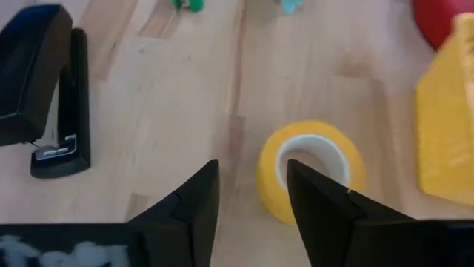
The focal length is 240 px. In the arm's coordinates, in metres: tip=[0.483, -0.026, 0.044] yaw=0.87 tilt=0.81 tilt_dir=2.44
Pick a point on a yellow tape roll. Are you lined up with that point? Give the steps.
Yellow tape roll: pixel (313, 137)
Where the gripper would land if lowered vertically: (252, 195)
Gap right in the image ≈ 0.037 m
Gap up in the image ≈ 0.031 m
Image right, in the arm's axes = (cos(yaw), sin(yaw)) = (cos(0.87), sin(0.87)) = (0.645, 0.764)
Image up, in the arm's axes = (-sin(yaw), cos(yaw)) = (-0.764, 0.645)
Move = gap right * image right + gap up * image up = 0.037 * (0.645, 0.764) + 0.031 * (-0.764, 0.645) = (0.000, 0.048) m
Goal = tip + move = (0.483, -0.026) + (0.000, 0.048) = (0.483, 0.022) m
Length of the move = sqrt(0.000^2 + 0.048^2) = 0.048 m
Lined up (within 0.02 m)? 0.048 >= 0.02, so no
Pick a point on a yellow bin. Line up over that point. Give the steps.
Yellow bin: pixel (445, 102)
Where the gripper would land if lowered vertically: (252, 195)
Gap right in the image ≈ 0.117 m
Gap up in the image ≈ 0.049 m
Image right, in the arm's axes = (cos(yaw), sin(yaw)) = (cos(0.87), sin(0.87)) = (0.645, 0.764)
Image up, in the arm's axes = (-sin(yaw), cos(yaw)) = (-0.764, 0.645)
Move = gap right * image right + gap up * image up = 0.117 * (0.645, 0.764) + 0.049 * (-0.764, 0.645) = (0.038, 0.121) m
Goal = tip + move = (0.483, -0.026) + (0.038, 0.121) = (0.521, 0.095) m
Length of the move = sqrt(0.038^2 + 0.121^2) = 0.127 m
Already lined up (within 0.02 m)? 0.127 >= 0.02, so no
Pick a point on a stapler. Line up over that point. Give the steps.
Stapler: pixel (43, 47)
Where the gripper would land if lowered vertically: (252, 195)
Gap right in the image ≈ -0.124 m
Gap up in the image ≈ 0.075 m
Image right, in the arm's axes = (cos(yaw), sin(yaw)) = (cos(0.87), sin(0.87)) = (0.645, 0.764)
Image up, in the arm's axes = (-sin(yaw), cos(yaw)) = (-0.764, 0.645)
Move = gap right * image right + gap up * image up = -0.124 * (0.645, 0.764) + 0.075 * (-0.764, 0.645) = (-0.137, -0.046) m
Goal = tip + move = (0.483, -0.026) + (-0.137, -0.046) = (0.346, -0.072) m
Length of the move = sqrt((-0.137)^2 + (-0.046)^2) = 0.145 m
Already lined up (within 0.02 m)? 0.145 >= 0.02, so no
